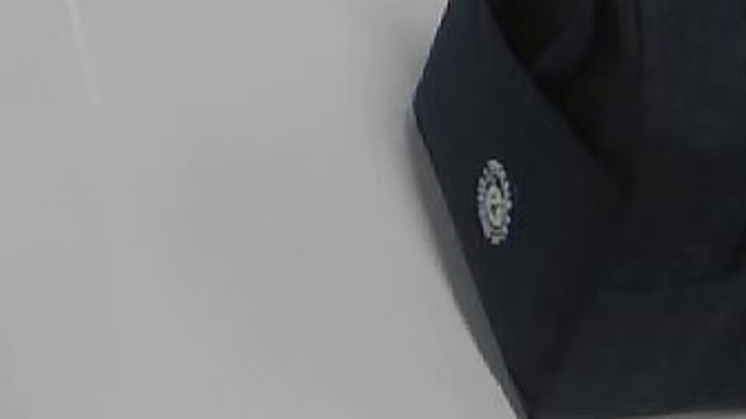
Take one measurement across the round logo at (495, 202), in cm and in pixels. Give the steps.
Actual size: about 3.2 cm
Edges: (495, 159), (495, 246)
Apparent size = 246 - 159 = 87 px
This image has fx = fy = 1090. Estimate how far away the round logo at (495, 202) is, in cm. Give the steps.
Distance from the camera = focal length * actual size / apparent size = 1090 * 3.2 / 87 = 40.1 cm
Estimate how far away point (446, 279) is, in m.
0.443
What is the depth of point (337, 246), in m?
0.454
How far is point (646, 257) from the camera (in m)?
0.340
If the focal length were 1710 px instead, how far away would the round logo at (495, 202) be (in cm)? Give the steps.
Distance from the camera = focal length * actual size / apparent size = 1710 * 3.2 / 87 = 62.9 cm
